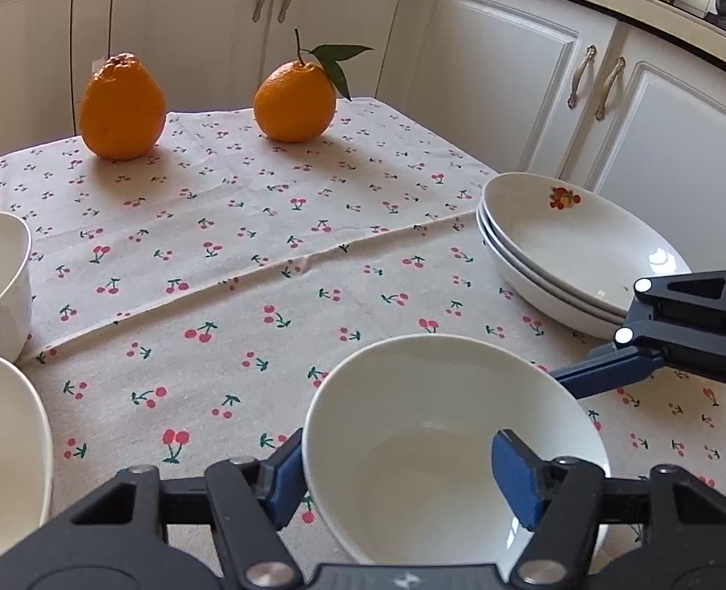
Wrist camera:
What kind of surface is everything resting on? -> Everything is resting on a table covered with a pale cloth printed with small red cherries.
Which lies at a shorter distance from the camera: the bowl seen at <424, 445> or the plates seen at <567, 235>? -> the bowl
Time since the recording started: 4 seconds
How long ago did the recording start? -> The recording started 4 seconds ago.
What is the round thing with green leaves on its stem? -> It's an orange citrus fruit.
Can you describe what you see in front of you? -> I see white bowls, a stack of white dishes and two orange fruits on a table covered with a cherry-patterned cloth. Dark gripper fingers are around the bowl nearest to me, and another dark arm reaches in from the right. Pale cabinets stand in the background.
